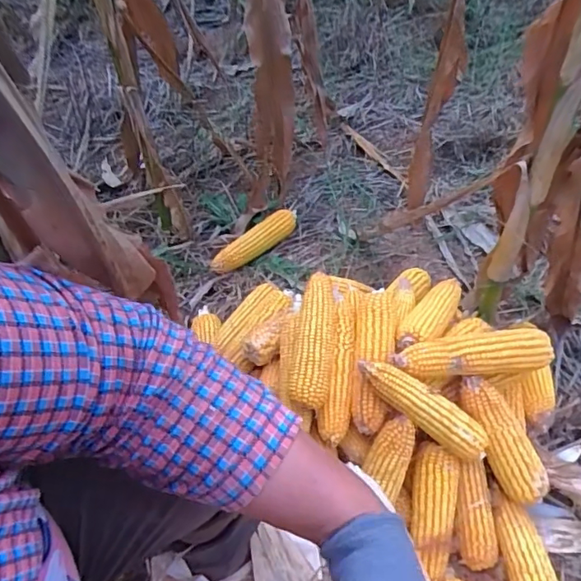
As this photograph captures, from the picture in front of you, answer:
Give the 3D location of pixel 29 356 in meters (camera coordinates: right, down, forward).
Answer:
(-0.139, 0.035, 0.275)

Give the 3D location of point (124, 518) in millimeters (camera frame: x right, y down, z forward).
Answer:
(-143, 196, 445)

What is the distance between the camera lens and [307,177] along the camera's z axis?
4.311ft

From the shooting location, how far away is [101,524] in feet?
1.45

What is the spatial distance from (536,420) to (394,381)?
0.29m

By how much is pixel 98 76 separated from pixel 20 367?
158.3 centimetres

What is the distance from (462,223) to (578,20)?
2.058 ft

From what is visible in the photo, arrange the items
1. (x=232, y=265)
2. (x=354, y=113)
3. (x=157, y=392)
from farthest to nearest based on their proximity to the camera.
(x=354, y=113) > (x=232, y=265) > (x=157, y=392)

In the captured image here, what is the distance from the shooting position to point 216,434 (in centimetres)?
34.2

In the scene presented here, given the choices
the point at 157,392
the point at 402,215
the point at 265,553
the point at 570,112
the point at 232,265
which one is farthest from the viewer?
the point at 232,265

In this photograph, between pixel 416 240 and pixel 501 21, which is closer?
pixel 416 240

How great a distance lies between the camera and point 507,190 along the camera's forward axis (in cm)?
72.0

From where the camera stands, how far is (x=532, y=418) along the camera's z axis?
817mm

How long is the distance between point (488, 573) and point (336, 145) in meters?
0.99

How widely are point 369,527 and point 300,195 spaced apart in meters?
1.02

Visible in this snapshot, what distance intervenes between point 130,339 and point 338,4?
1.67 metres

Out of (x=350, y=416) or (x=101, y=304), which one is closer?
(x=101, y=304)

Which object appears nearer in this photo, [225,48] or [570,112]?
[570,112]

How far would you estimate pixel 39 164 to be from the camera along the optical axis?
29.8 centimetres

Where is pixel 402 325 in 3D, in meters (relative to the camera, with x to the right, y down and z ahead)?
(0.164, 0.052, 0.763)

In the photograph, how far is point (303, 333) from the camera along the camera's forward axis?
73.8 centimetres

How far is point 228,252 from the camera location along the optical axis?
3.559 feet

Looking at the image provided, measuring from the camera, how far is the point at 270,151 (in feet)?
3.53
